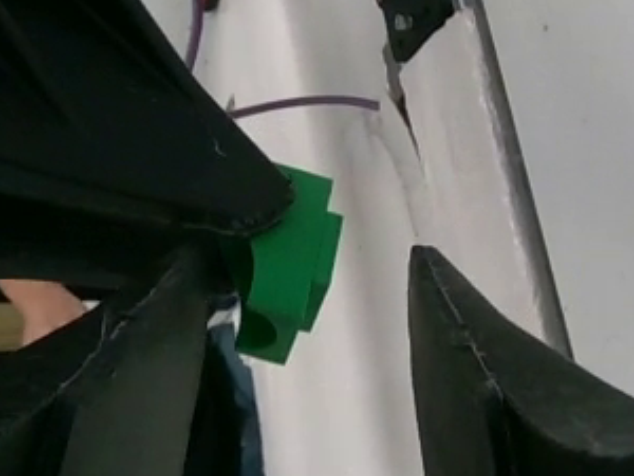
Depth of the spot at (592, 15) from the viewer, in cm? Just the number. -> 36.9
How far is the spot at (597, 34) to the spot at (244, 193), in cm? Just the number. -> 27.8
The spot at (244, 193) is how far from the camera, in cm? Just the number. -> 14.3
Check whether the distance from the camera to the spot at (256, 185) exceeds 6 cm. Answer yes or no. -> yes
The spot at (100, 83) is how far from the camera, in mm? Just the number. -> 147
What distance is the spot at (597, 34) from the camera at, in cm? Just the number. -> 36.7
